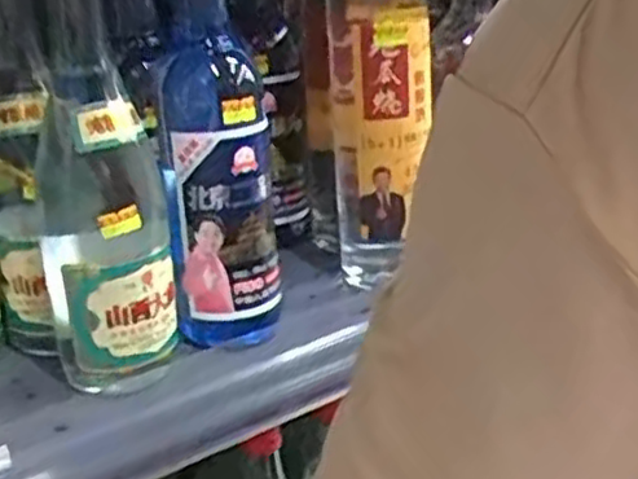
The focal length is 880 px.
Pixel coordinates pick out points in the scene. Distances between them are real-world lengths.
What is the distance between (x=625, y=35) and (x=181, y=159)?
32.0cm

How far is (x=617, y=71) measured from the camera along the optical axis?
0.657 ft

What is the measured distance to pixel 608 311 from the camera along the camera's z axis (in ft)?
0.729

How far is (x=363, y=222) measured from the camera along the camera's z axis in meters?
0.584

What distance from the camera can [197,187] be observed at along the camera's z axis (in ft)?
1.601

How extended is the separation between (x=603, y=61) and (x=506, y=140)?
3.5cm

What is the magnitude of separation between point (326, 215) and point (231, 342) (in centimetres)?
20.6

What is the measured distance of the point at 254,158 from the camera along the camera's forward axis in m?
0.496

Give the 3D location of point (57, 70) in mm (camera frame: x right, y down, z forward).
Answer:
(-137, -88, 451)

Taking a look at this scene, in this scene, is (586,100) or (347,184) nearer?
(586,100)

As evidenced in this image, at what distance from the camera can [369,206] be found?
22.83 inches

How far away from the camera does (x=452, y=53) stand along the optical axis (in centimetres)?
70.2

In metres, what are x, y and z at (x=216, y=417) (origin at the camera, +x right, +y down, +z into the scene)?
(-0.059, 0.102, 0.500)

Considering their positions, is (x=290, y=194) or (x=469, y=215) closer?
(x=469, y=215)

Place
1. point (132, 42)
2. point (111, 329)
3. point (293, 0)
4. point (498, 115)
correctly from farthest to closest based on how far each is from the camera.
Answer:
1. point (293, 0)
2. point (132, 42)
3. point (111, 329)
4. point (498, 115)

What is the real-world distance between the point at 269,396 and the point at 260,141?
5.94 inches

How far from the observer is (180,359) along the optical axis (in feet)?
1.619

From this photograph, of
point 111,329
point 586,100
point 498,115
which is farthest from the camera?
point 111,329

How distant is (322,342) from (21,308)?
0.604 ft

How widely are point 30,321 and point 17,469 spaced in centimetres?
10.8

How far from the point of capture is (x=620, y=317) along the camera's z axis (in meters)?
0.222

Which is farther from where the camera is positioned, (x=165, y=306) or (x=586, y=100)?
(x=165, y=306)

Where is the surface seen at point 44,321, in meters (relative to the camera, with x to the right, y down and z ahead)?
(-0.165, 0.049, 0.520)
